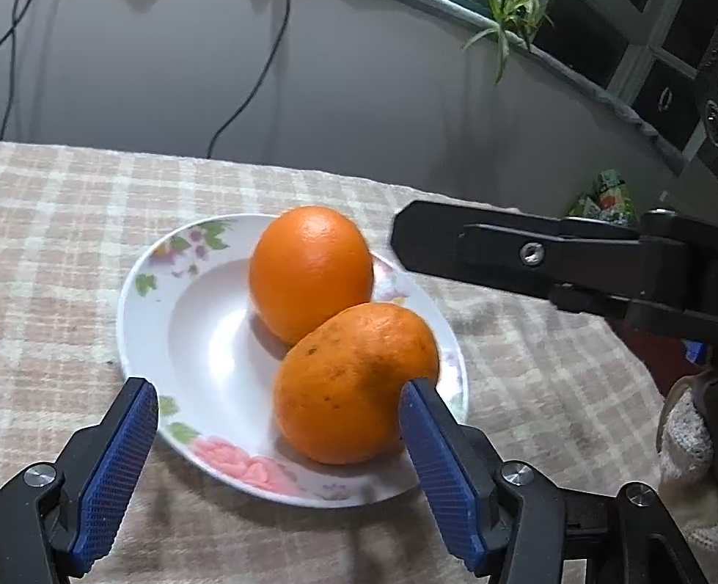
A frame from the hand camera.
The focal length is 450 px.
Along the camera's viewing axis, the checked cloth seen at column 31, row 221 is 0.221 metres out.
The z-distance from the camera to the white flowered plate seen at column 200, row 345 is 0.211 metres.
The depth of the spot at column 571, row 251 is 0.084 metres.
